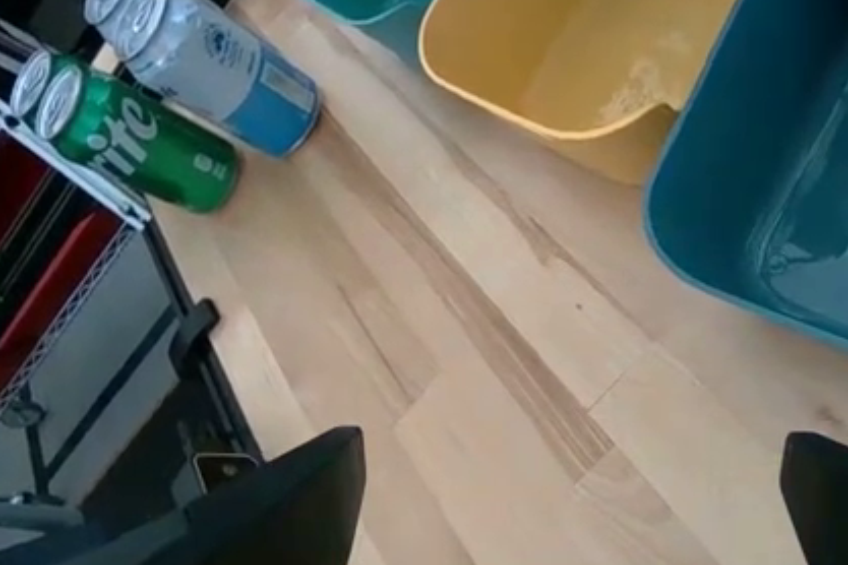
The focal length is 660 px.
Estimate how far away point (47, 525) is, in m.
1.16
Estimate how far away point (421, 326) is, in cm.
38.0
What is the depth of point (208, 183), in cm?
49.8
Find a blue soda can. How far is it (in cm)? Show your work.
Position in the image: (192, 53)
Edge pixels: (190, 109), (246, 29)
Span in the image = sqrt((246 - 190)^2 + (109 - 29)^2) = 98 px
Actual span: about 6.3 cm
Depth = focal length * actual span / span in the image = 660 * 6.3 / 98 = 42.4 cm
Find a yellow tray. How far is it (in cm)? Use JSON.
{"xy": [566, 45], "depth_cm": 36.8}
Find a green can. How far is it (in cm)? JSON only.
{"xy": [110, 129], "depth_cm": 43.4}
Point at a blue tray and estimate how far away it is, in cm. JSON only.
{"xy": [810, 220], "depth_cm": 27.5}
